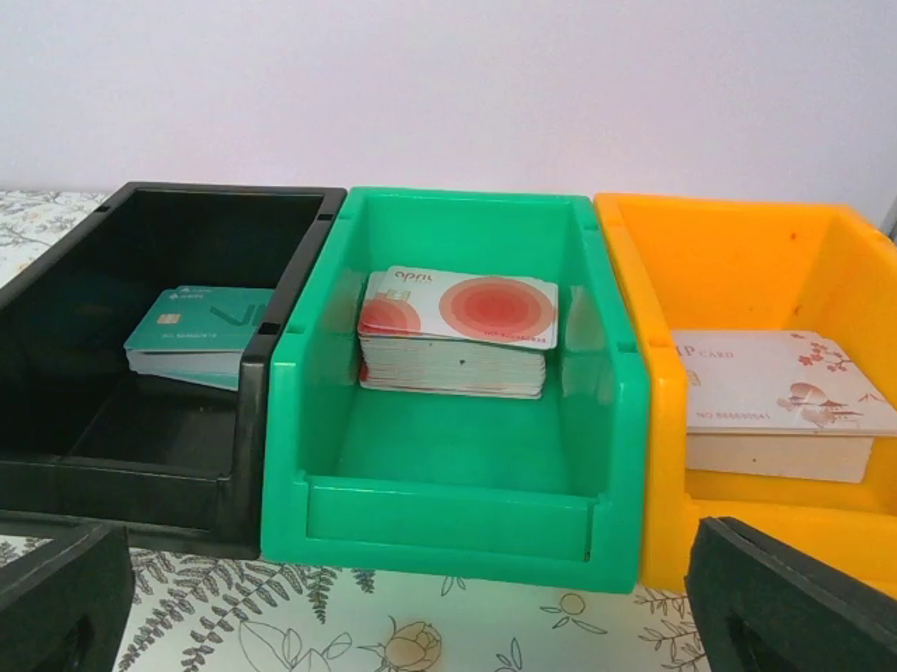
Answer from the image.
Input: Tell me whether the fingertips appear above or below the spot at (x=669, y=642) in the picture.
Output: In the picture, the fingertips are above the spot at (x=669, y=642).
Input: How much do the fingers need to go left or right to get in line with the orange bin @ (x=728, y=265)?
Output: Should be 15.1 cm right.
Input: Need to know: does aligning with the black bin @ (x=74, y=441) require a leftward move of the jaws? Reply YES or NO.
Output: YES.
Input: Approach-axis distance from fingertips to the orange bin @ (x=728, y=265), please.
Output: That'd be 21.1 cm.
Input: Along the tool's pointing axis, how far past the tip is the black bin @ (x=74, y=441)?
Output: About 14.8 cm along the axis.
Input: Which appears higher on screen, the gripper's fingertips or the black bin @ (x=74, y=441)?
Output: In the picture, the black bin @ (x=74, y=441) appears higher than the gripper's fingertips.
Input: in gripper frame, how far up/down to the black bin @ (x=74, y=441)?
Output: The gripper should go 8.4 cm down.
